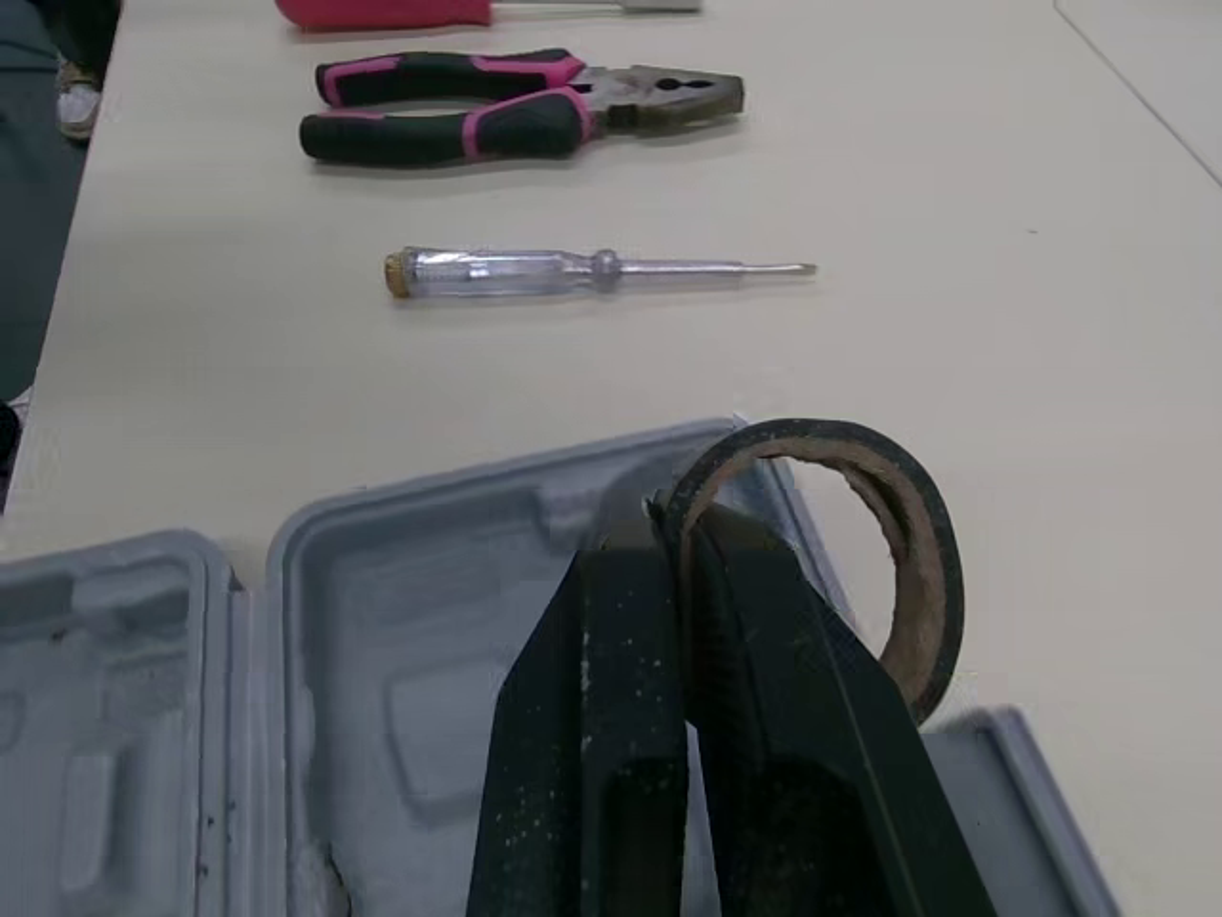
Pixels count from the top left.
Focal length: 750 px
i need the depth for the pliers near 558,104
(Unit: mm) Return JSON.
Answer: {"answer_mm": 255}
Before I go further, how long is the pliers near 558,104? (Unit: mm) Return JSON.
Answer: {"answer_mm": 157}
